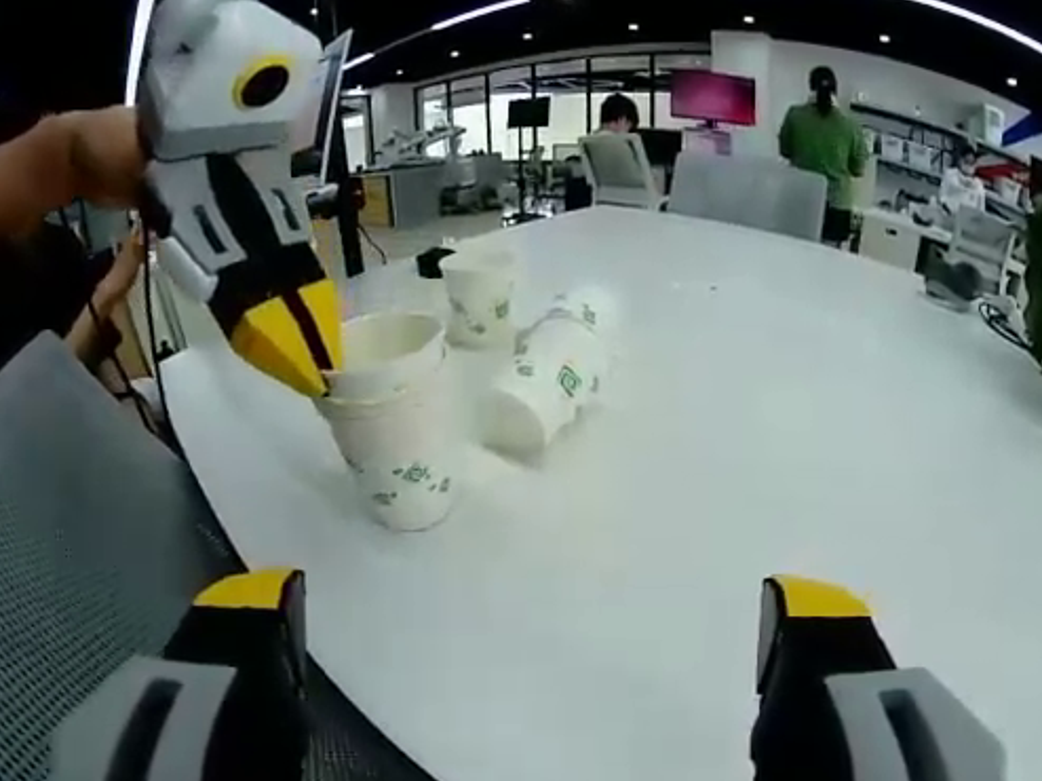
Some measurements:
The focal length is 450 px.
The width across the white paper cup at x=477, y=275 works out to 58 millimeters.
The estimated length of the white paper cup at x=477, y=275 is 99 millimeters.
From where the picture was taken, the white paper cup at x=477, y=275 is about 397 millimeters away.
